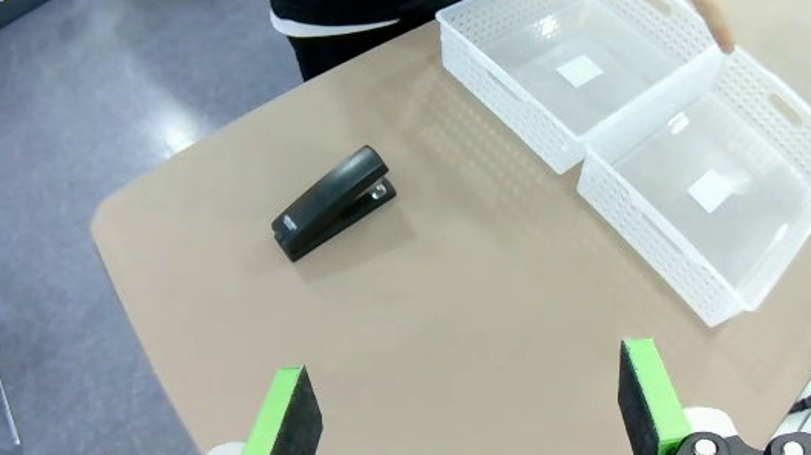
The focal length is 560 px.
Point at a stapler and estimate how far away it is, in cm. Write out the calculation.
Location: (333, 204)
Edges: (275, 240), (386, 166)
Span in pixels = sqrt((386 - 275)^2 + (240 - 166)^2) = 133 px
Real span ≈ 11.6 cm
Distance from the camera = focal length * real span / span in pixels = 560 * 11.6 / 133 = 48.8 cm
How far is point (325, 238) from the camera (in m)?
0.502
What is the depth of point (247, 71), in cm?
184.8
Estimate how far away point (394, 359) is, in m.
0.453
